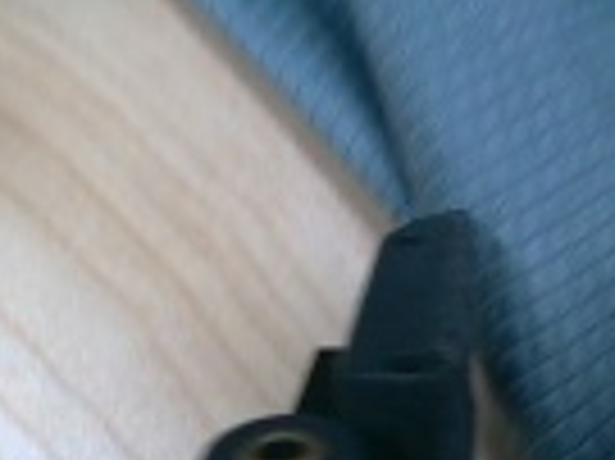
is point x=526, y=34 further away than 200 mm from cam
Answer: nope
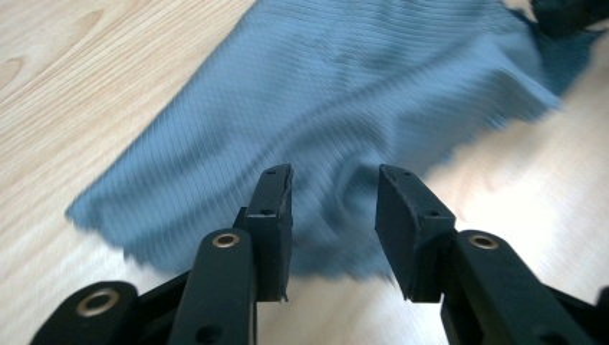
is point x=351, y=124 further away than 200 mm from cam
Answer: nope
